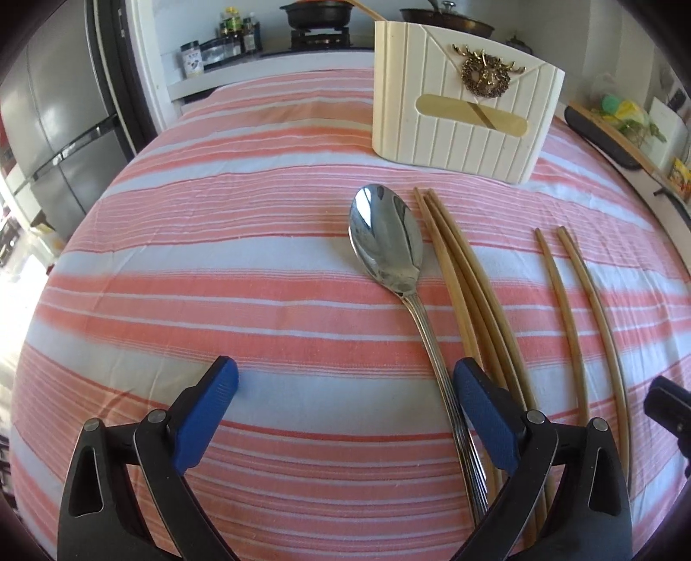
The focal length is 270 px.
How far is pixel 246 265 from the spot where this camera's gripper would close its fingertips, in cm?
7.4

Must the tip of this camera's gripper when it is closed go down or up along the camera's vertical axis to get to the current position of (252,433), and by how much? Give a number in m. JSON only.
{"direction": "down", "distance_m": 0.028}

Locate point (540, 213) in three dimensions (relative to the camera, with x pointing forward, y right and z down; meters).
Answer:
(0.176, 0.169, -0.062)

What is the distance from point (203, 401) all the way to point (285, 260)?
9.0cm

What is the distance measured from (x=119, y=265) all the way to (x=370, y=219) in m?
0.187

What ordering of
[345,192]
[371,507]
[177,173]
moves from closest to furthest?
[371,507], [345,192], [177,173]

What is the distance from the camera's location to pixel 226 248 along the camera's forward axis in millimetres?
155

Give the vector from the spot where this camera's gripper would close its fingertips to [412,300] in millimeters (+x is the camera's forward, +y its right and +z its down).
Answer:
(1, 35, -27)

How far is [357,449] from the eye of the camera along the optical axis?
92 mm

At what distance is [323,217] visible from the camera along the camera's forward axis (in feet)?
0.549

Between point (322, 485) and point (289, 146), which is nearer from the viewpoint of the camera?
point (322, 485)

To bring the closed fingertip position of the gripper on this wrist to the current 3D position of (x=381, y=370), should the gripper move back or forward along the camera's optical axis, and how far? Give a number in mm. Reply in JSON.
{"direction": "back", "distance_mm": 19}

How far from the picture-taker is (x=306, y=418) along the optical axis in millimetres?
100

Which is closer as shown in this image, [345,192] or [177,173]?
[345,192]

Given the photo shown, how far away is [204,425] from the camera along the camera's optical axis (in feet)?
0.245

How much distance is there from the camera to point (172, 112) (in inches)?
19.72

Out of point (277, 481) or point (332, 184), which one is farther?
point (332, 184)

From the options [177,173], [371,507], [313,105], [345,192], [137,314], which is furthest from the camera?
[313,105]

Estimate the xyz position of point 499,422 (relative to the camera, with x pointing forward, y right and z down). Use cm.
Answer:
(6.6, 5.0, 4.3)

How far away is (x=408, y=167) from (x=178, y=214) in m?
0.193

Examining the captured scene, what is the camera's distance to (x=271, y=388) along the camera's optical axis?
4.21 inches

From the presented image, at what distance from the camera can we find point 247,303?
0.433 feet

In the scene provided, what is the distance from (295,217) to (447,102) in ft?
0.477

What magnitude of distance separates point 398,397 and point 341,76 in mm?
591

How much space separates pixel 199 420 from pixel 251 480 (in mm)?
37

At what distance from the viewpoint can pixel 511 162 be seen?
181 mm

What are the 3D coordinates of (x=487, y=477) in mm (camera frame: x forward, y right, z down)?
(79, 62, 82)
